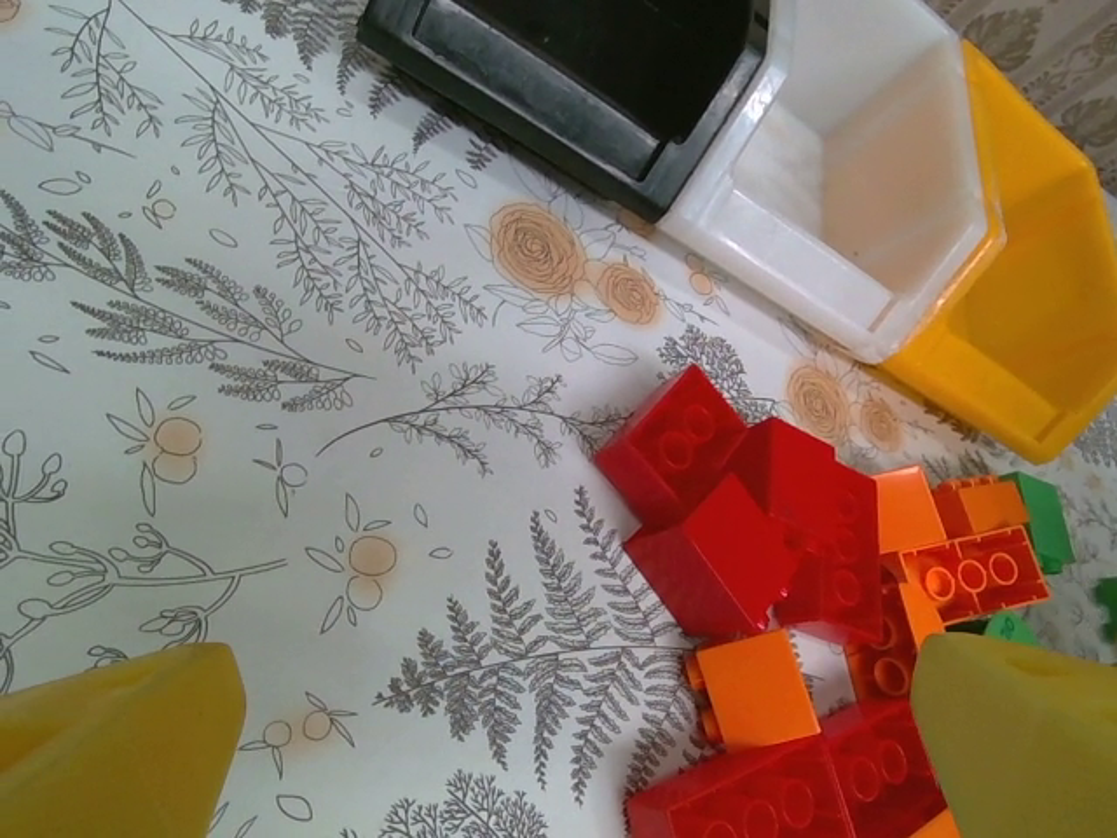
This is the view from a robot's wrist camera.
Q: Out of the green block at (1049, 533) and the orange brick at (751, 680), which one is the farther away?
A: green block
Q: Could a parallel gripper set to 6 cm close around the small red two-stud plastic brick at (669, 454)? Answer yes or no.
A: Yes
Q: I'd like the distance from the camera to the small red two-stud plastic brick at (669, 454). [cm] Number only.
A: 22.5
Q: Tell me if the orange brick at (751, 680) would slide into a 6 cm opening without touching the sides. Answer yes or no.
A: Yes
